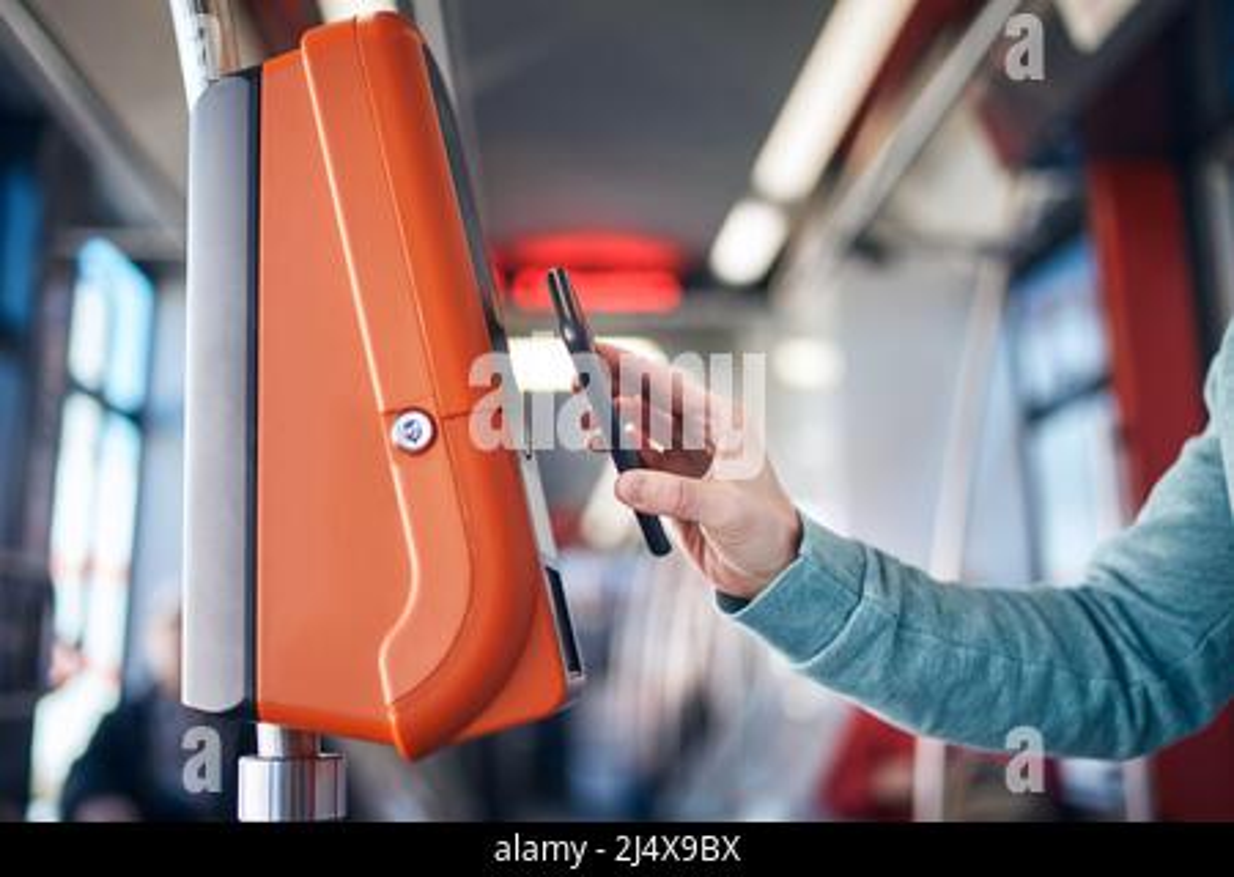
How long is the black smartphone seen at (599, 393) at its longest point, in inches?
5.5 inches or so.
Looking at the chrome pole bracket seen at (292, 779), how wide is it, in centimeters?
5.2 centimeters wide.
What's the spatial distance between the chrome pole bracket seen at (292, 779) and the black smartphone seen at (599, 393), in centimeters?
The distance is about 23.3 centimeters.
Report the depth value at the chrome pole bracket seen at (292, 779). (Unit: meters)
0.894 meters from the camera.
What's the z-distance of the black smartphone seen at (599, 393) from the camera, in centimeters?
87.0 centimeters.
